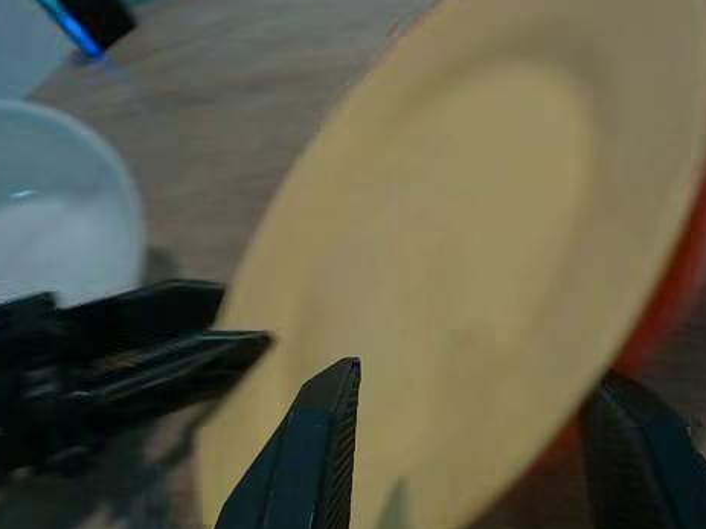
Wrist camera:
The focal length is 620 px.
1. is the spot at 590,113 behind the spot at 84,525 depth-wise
No.
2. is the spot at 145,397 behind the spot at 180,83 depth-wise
No.
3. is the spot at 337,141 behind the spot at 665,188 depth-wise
Yes.
